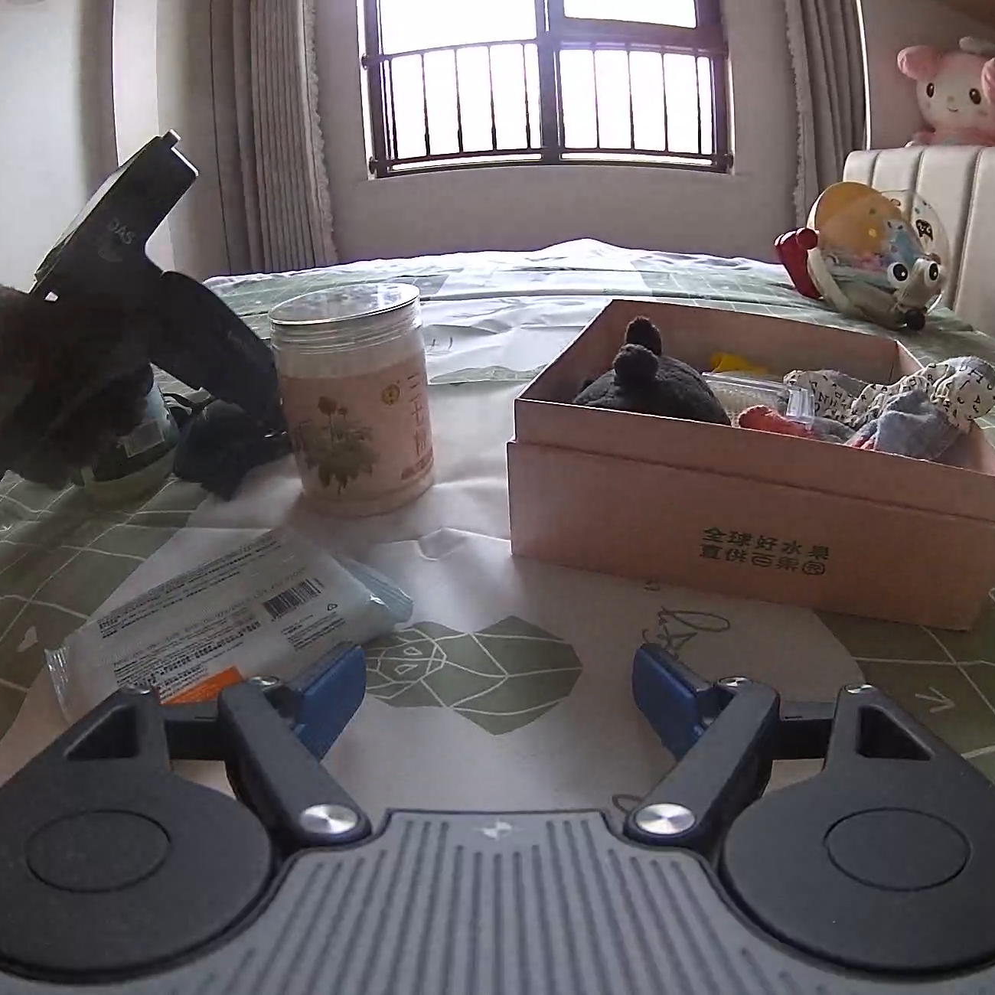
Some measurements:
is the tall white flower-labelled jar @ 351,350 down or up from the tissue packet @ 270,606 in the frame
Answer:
up
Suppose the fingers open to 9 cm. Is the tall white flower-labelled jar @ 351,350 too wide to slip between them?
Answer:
no
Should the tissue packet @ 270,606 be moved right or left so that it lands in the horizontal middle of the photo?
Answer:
right
